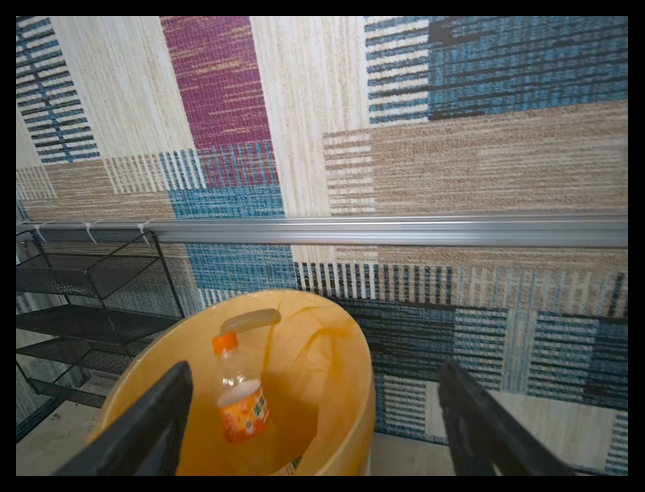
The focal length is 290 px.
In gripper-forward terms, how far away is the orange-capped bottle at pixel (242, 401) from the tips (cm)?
around 17.3 centimeters

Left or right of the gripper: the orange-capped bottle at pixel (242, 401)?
left

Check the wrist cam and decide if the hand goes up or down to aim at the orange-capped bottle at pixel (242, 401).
down

